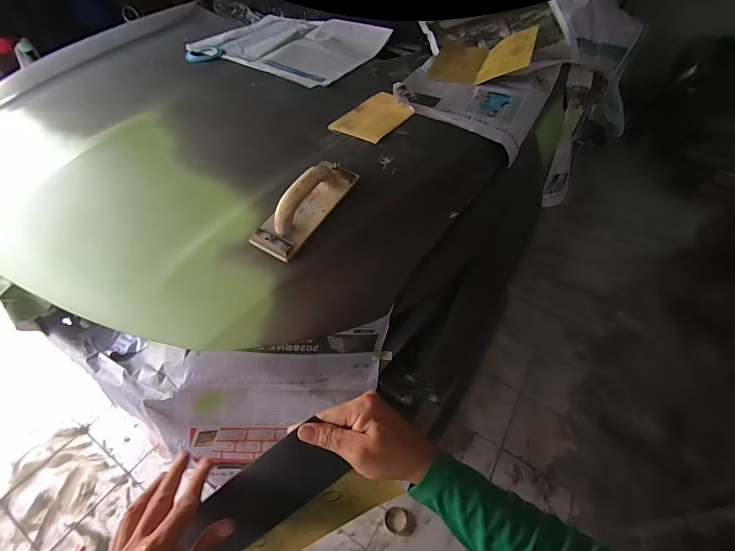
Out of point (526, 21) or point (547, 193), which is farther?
point (547, 193)

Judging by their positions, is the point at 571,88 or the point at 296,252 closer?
the point at 296,252

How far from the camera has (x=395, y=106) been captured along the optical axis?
2.884 ft

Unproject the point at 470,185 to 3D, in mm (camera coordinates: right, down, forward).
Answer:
(221, -193, 737)

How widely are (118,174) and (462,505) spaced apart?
0.83 meters

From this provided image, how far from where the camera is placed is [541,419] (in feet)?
5.38

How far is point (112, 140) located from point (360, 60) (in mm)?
750

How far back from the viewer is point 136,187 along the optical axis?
68.9 centimetres

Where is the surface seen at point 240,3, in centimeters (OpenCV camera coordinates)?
(-58.3, -124.2, 157.3)

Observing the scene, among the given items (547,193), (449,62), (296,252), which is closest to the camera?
(296,252)

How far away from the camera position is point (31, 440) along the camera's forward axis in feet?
4.83

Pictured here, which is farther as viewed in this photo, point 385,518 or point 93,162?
point 385,518

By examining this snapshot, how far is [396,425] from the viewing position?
34.5 cm

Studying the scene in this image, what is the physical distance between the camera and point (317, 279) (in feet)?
1.92

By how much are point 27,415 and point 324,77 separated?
1893 millimetres

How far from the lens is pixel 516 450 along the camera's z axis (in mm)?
1588

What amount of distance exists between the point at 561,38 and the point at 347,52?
710 millimetres

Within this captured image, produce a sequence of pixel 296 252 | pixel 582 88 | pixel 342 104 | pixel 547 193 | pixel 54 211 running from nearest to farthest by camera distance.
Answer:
pixel 296 252 < pixel 54 211 < pixel 342 104 < pixel 582 88 < pixel 547 193

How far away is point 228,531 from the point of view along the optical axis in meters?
0.37

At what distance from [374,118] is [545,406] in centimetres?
158.4

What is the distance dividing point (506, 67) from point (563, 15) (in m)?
0.42

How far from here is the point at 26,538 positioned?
1.24 meters

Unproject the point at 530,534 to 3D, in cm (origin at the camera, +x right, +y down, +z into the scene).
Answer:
(15.3, 24.3, 32.3)
